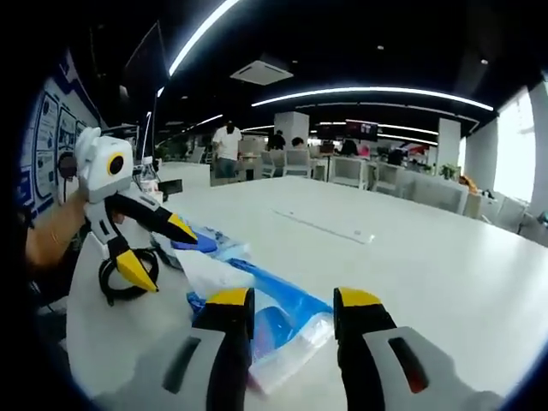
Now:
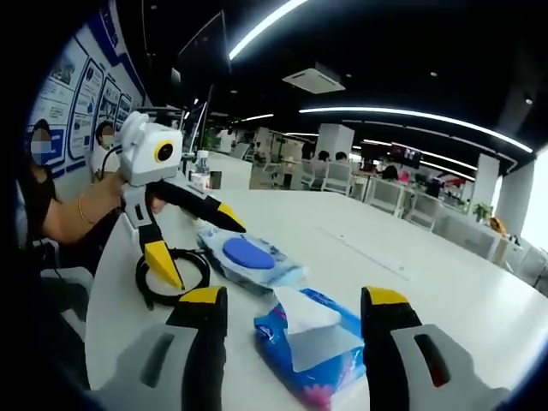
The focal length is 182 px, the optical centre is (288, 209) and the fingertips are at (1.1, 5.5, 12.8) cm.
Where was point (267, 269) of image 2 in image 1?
[211, 252]
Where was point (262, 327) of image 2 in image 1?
[194, 302]
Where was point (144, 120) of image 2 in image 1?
[96, 135]
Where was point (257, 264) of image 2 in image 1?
[200, 249]
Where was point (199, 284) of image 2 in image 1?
[152, 276]
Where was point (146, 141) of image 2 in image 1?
[99, 156]
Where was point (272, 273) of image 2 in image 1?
[213, 255]
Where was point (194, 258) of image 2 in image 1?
[147, 255]
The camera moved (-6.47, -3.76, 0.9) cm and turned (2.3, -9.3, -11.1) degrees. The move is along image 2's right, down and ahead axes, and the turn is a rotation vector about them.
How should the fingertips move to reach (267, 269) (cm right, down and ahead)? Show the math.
Match in image 1: (211, 252)
Lens distortion: too large to triangulate
Estimated depth ≈ 29.0 cm
Right of the camera ≈ -3.5 cm
Down from the camera ≈ 10.1 cm
Offset = (right, down, depth) − fingertips = (-3.5, 10.1, 29.0) − (1.1, 5.5, 12.8) = (-4.6, 4.6, 16.2) cm
If I closed now, would that point be between the fingertips? no
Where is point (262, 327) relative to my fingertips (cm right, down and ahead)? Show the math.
Match in image 1: (194, 302)
Lens distortion: too large to triangulate
Estimated depth ≈ 16.5 cm
Right of the camera ≈ -2.8 cm
Down from the camera ≈ 12.8 cm
Offset = (right, down, depth) − fingertips = (-2.8, 12.8, 16.5) − (1.1, 5.5, 12.8) = (-3.9, 7.3, 3.7) cm
If I closed now, would that point be between the fingertips? no
